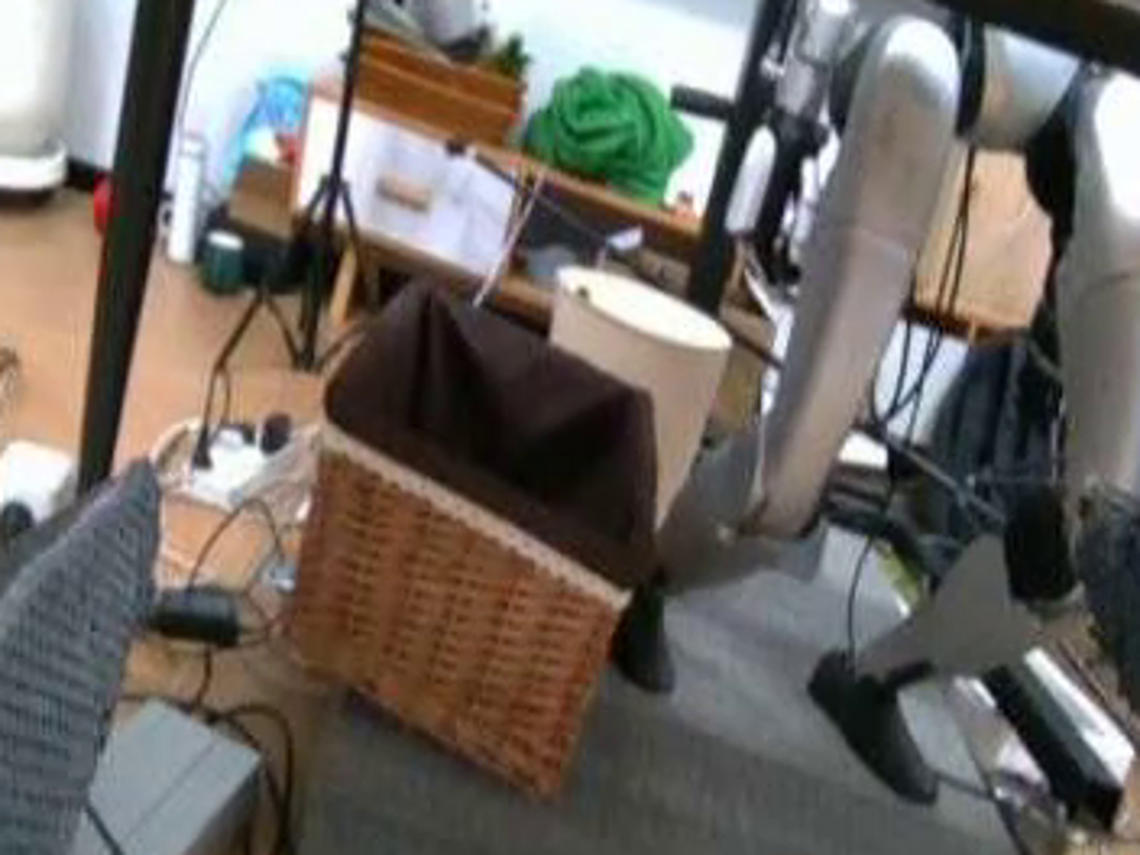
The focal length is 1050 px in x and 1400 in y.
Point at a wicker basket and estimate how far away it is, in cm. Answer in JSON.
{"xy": [432, 607], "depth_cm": 98.8}
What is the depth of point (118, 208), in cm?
96.3
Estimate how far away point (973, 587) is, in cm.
114.8
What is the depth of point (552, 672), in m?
0.992
